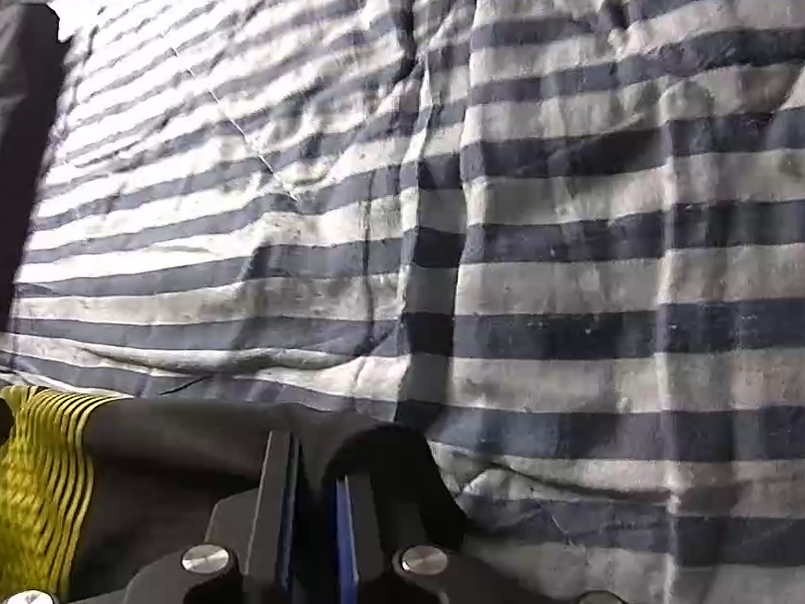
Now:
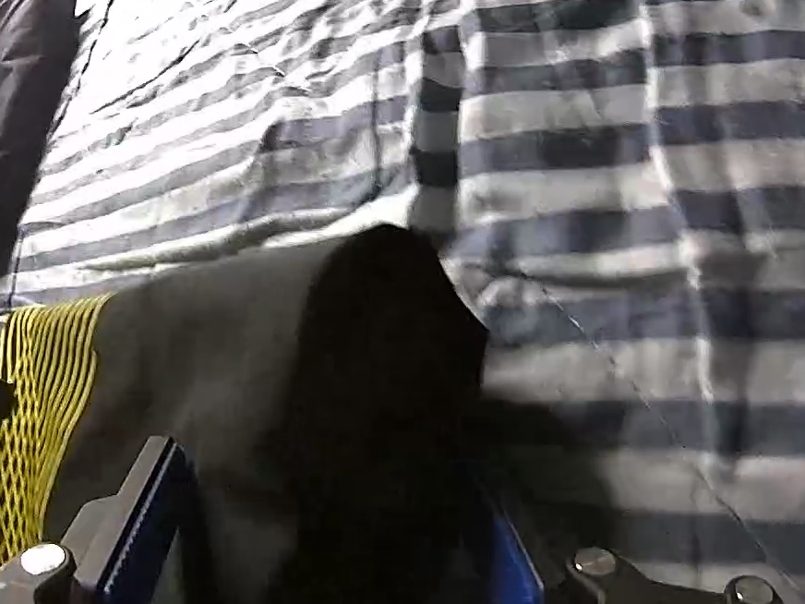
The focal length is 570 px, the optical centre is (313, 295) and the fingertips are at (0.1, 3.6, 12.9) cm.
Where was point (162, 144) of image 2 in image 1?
[150, 227]
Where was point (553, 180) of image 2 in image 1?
[549, 373]
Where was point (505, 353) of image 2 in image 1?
[485, 540]
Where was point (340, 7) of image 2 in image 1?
[330, 94]
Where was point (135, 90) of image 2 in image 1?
[121, 151]
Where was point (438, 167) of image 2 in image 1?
[432, 331]
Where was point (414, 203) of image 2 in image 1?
[405, 377]
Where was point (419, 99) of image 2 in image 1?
[413, 253]
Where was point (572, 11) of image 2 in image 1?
[588, 153]
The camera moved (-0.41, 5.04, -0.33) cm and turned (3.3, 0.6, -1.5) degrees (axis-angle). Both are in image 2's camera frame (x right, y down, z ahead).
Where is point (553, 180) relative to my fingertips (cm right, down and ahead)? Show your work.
In image 1: (549, 373)
Lens distortion: large, but it mostly cancels out here
With the camera's turn undone = (549, 373) rotated by (-3.3, -0.6, 1.5) degrees = (542, 412)
Shift in y = 412 - 180 = 232 px
Pixels from centre = 412 - 295 = 117 px
Depth = (focal length * move down - pixels from centre * move ahead) / shift = (570 * 5.04 - 117 * (-0.33)) / 232 = (2872.8 - (-38.61)) / 232 = 2911.41 / 232 = 12.5 cm
Right of the camera ~ 5.7 cm
Down from the camera ~ -2.7 cm
From the fingertips = (right, down, depth) - fingertips = (5.7, -2.7, 12.5) - (0.1, 3.6, 12.9) = (5.6, -6.3, -0.4) cm
Between the fingers? no
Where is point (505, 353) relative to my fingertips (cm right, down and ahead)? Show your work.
In image 1: (485, 540)
Lens distortion: too large to triangulate
Estimated depth ~ 11.2 cm
Right of the camera = (x - centre x) * depth / focal length = (505 - 313) * 11.2 / 570 = 3.8 cm
Down from the camera = (y - centre y) * depth / focal length = (353 - 295) * 11.2 / 570 = 1.1 cm
From the fingertips = (right, down, depth) - fingertips = (3.8, 1.1, 11.2) - (0.1, 3.6, 12.9) = (3.7, -2.5, -1.7) cm
Between the fingers? no
